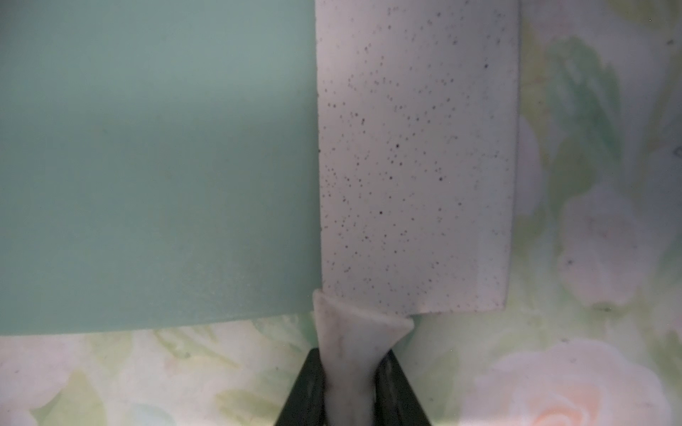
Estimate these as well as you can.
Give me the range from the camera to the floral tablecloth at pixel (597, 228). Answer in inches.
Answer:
3.6 in
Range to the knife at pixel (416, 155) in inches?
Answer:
3.6 in
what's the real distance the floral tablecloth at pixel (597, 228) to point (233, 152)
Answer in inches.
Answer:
5.5 in
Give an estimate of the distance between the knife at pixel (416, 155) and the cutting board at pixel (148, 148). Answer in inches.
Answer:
3.9 in
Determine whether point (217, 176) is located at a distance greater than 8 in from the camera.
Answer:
no
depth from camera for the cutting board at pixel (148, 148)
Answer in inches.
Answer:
3.4 in
